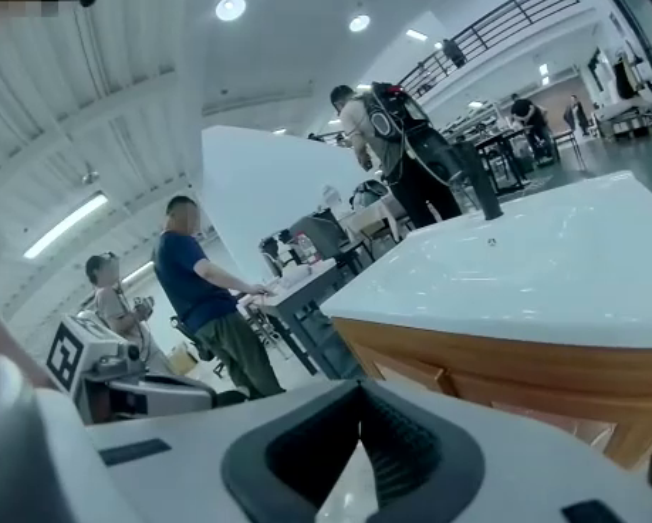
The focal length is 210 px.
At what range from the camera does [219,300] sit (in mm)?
1133

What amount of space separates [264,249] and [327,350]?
2.189 m

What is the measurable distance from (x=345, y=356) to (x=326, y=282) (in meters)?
0.478

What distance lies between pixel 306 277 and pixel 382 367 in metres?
0.689

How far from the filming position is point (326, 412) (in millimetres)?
74

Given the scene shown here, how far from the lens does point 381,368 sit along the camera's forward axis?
407 millimetres

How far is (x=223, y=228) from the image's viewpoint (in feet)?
9.884

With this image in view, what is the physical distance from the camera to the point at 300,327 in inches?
39.29

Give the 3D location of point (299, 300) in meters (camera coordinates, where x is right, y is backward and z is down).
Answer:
(-0.125, -0.982, 0.177)

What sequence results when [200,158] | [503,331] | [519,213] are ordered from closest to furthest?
[503,331] → [519,213] → [200,158]

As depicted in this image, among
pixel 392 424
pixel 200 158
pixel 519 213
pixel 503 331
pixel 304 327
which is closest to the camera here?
pixel 392 424

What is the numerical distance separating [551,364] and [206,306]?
1.298 metres

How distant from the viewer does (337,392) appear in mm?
87

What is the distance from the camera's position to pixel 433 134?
1.077 meters

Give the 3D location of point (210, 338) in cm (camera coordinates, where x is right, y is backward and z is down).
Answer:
(-64.0, -110.0, 40.8)

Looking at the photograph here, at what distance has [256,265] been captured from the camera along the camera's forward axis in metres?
3.126

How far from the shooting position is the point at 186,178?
297.4cm

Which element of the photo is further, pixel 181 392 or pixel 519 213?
pixel 519 213

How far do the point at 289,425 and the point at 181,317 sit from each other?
4.342 ft

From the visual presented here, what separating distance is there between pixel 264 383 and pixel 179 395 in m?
1.219

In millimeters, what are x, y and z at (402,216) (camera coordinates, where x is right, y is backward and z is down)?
(680, -1850, -415)

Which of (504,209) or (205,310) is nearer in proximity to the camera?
(504,209)

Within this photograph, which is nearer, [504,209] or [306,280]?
[504,209]
